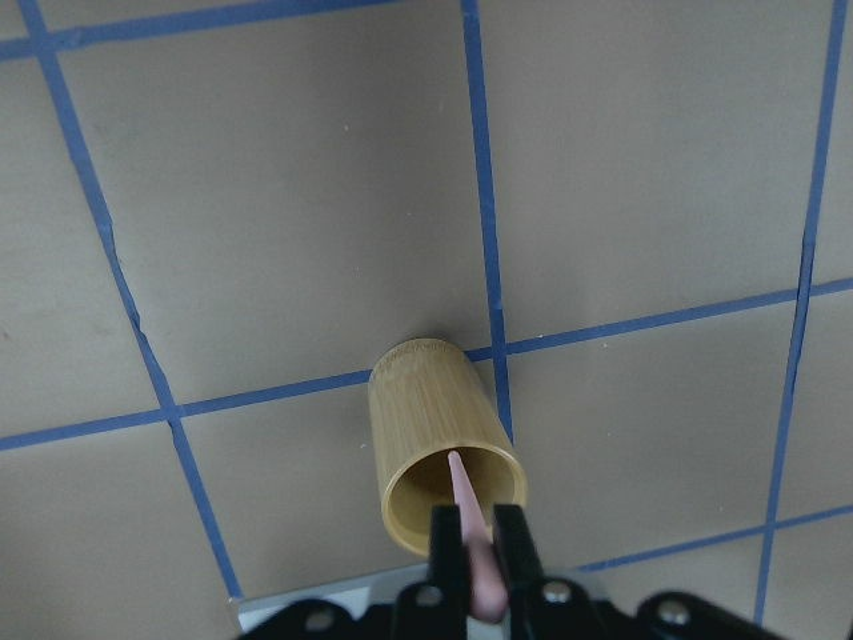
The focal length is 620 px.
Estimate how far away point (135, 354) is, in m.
0.414
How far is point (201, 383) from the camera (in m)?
0.430
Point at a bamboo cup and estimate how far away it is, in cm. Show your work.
Pixel: (431, 407)
Edges: (377, 468), (493, 412)
Size in the image = √((493 − 377)² + (468 − 412)²) = 129 px
True size ≈ 7.6 cm
Depth = focal length × true size ÷ size in the image = 620 × 7.6 ÷ 129 = 36.5 cm
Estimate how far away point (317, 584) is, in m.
0.519
